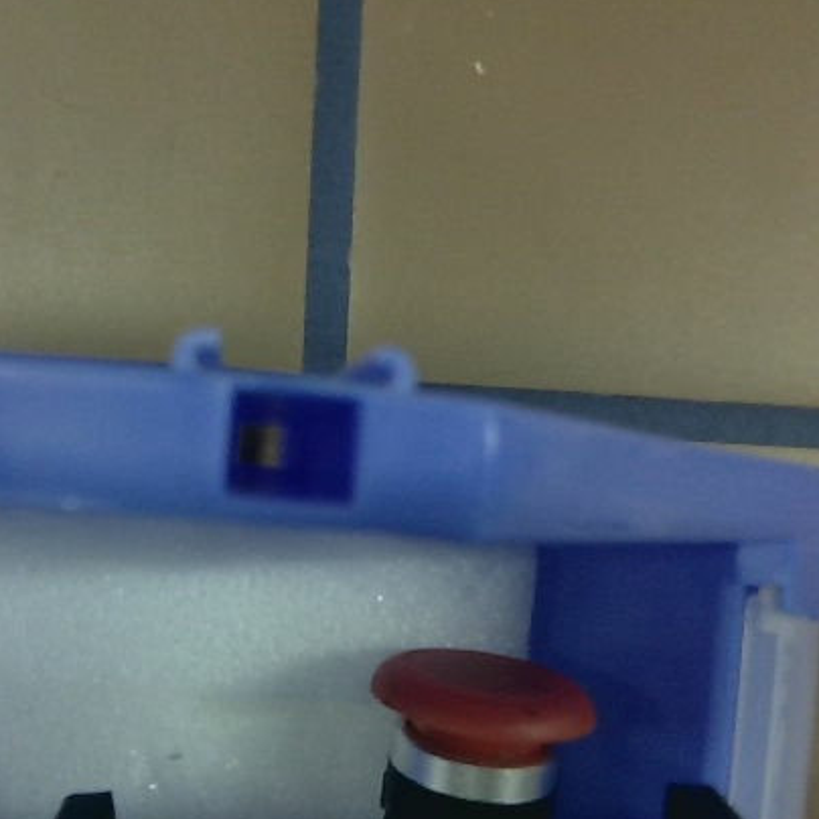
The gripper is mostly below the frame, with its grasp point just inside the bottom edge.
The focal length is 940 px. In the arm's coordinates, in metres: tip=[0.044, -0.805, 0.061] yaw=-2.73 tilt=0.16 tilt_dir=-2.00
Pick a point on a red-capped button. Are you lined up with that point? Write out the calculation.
Red-capped button: pixel (483, 749)
Going straight down, the gripper lands at: (370, 791)
Gap right in the image ≈ 0.016 m
Gap up in the image ≈ 0.012 m
Image right, in the arm's axes = (cos(yaw), sin(yaw)) = (cos(-2.73), sin(-2.73)) = (-0.916, -0.400)
Image up, in the arm's axes = (-sin(yaw), cos(yaw)) = (0.400, -0.916)
Move = gap right × image right + gap up × image up = 0.016 × (-0.916, -0.400) + 0.012 × (0.400, -0.916) = (-0.010, -0.017) m
Target = tip + move = (0.044, -0.805) + (-0.010, -0.017) = (0.034, -0.822) m
Length of the move = √((-0.010)² + (-0.017)²) = 0.01972 m
Lined up (within 0.02 m)? 0.01972 < 0.02, so yes
